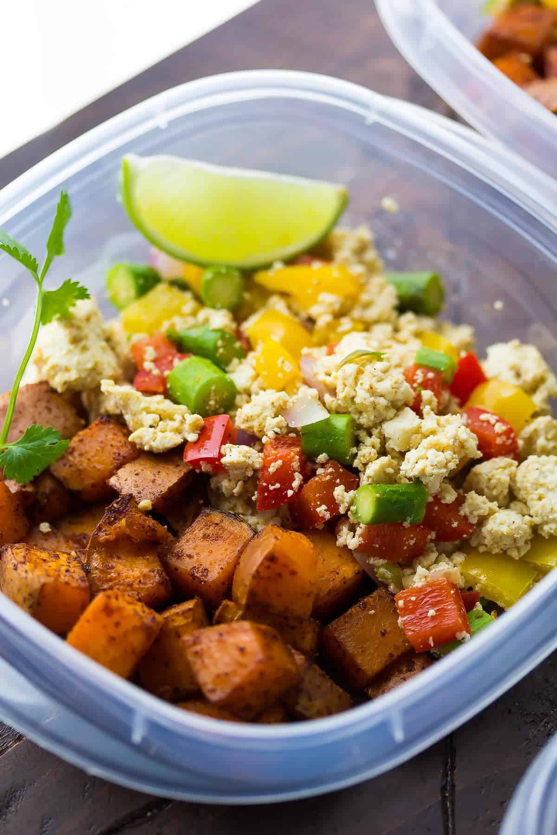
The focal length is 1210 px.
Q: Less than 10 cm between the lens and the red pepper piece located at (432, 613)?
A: nope
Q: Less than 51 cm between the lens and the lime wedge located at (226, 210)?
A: yep
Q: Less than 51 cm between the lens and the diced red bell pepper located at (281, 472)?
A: yep
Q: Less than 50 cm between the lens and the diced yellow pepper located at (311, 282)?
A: yep
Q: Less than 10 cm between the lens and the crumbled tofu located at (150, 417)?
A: nope
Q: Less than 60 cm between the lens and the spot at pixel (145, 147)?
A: yep
